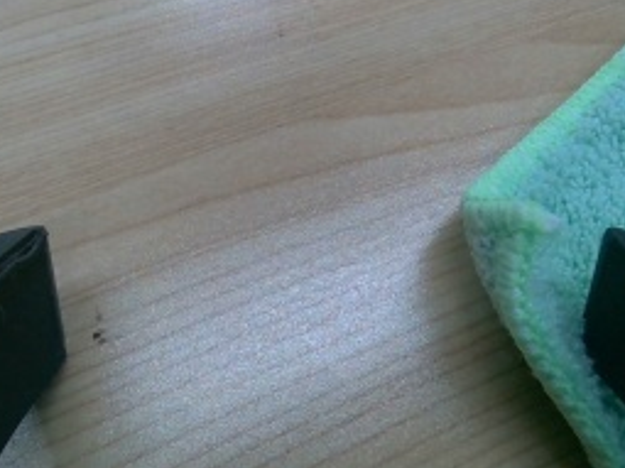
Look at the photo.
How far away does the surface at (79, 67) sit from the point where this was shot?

Maybe 0.121m.

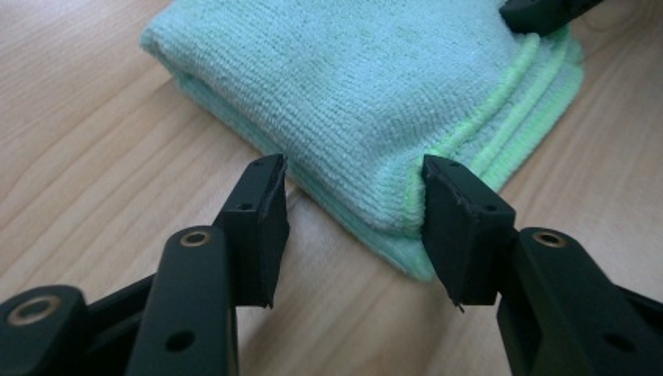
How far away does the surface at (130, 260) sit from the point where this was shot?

Maybe 0.106m.

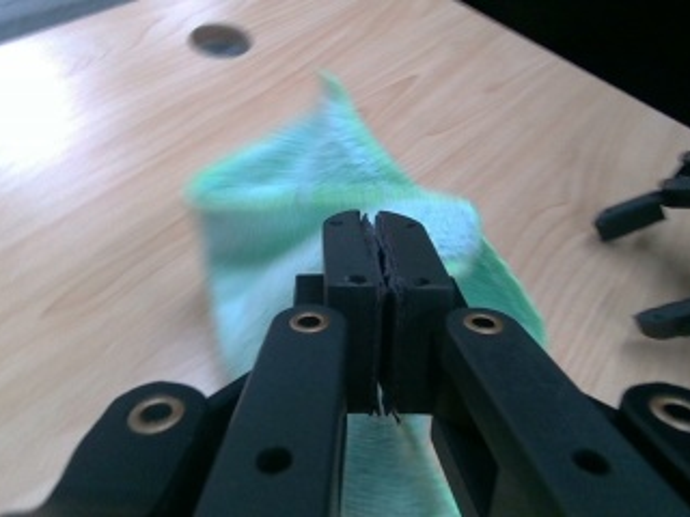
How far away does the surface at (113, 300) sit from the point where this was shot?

Maybe 0.235m.

